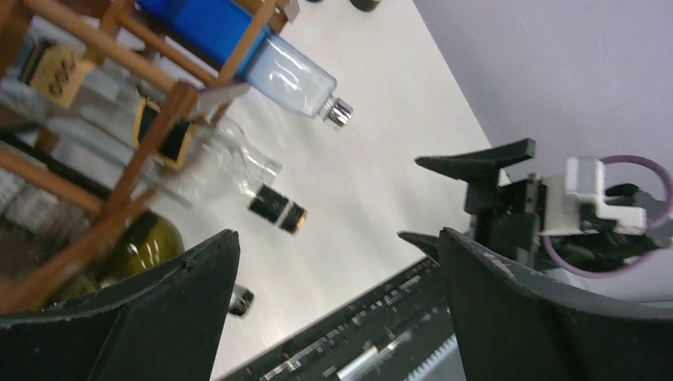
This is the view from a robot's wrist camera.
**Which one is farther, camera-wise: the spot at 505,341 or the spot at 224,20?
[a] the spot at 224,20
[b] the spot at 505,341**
[a]

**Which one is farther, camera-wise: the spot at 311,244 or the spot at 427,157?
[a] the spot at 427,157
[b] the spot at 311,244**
[b]

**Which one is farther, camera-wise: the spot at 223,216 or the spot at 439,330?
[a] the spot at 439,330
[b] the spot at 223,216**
[a]

